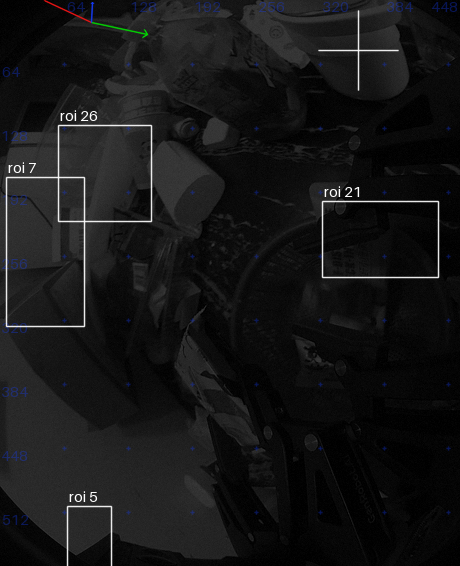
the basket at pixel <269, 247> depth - 16 centimeters
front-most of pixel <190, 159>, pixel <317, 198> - pixel <317, 198>
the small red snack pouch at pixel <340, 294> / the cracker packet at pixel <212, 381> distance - 10 centimeters
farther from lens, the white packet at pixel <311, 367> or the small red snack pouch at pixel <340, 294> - the white packet
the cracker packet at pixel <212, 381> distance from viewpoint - 12 centimeters
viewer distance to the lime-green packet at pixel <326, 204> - 12 centimeters
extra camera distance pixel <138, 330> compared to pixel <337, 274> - 16 centimeters
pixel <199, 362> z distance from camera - 13 centimeters
